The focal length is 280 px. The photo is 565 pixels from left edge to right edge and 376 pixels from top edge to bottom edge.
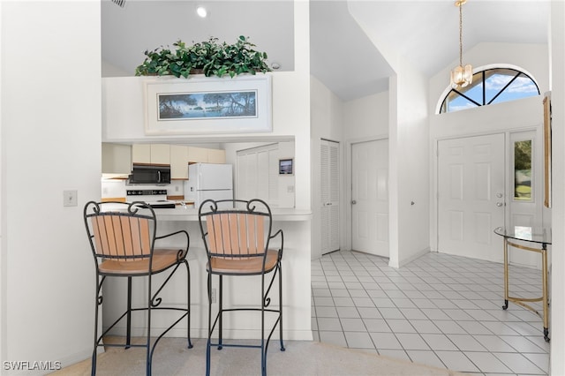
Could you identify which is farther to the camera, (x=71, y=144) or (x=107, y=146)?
(x=107, y=146)

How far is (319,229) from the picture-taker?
181 inches

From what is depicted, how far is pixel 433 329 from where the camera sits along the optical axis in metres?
2.36

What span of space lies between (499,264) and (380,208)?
1.84 m

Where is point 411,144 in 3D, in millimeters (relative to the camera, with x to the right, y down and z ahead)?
(2062, -697, 4484)

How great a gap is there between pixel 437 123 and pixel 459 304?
126 inches

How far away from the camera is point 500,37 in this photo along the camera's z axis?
411 cm

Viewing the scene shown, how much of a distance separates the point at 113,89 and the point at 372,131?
3861 millimetres

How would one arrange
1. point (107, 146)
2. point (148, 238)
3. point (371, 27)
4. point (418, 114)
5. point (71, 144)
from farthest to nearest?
point (418, 114)
point (371, 27)
point (107, 146)
point (71, 144)
point (148, 238)

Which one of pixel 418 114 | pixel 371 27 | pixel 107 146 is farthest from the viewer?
pixel 418 114

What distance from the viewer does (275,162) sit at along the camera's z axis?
15.9 ft

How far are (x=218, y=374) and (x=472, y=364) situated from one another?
171 centimetres

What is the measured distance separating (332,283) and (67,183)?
2.86 meters

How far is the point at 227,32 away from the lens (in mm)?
3727

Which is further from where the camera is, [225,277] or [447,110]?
[447,110]

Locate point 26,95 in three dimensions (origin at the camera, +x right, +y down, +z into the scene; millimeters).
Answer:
(-1586, -573, 1746)

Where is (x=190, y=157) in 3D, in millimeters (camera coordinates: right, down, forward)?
(-1815, -599, 5535)

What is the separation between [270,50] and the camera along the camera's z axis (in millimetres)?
3930

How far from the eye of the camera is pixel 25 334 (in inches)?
67.6

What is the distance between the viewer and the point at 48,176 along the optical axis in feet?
5.98

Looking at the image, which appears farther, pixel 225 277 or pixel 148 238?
pixel 225 277

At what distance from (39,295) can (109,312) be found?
1.91 ft

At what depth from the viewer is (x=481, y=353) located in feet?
6.68
